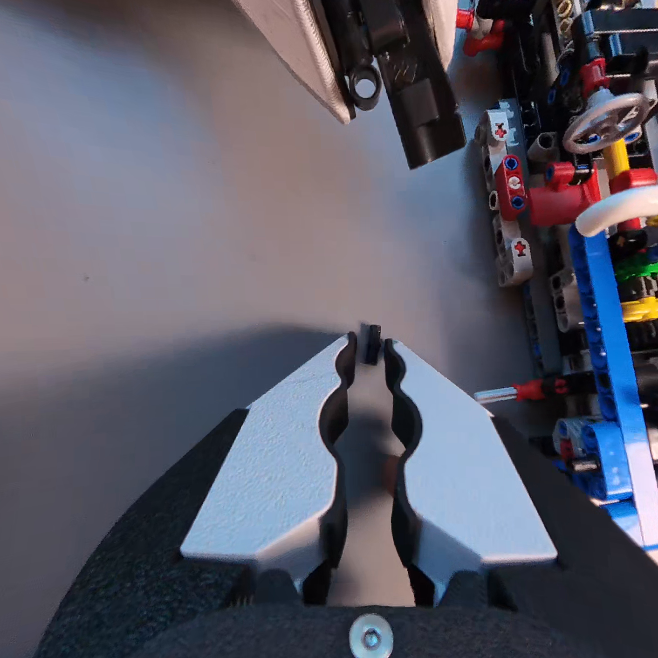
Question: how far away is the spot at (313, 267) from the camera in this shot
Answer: 0.163 m.

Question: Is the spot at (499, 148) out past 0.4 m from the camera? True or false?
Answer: False.

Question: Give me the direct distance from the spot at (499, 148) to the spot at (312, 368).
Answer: 0.123 m.

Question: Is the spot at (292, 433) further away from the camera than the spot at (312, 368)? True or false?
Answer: False.

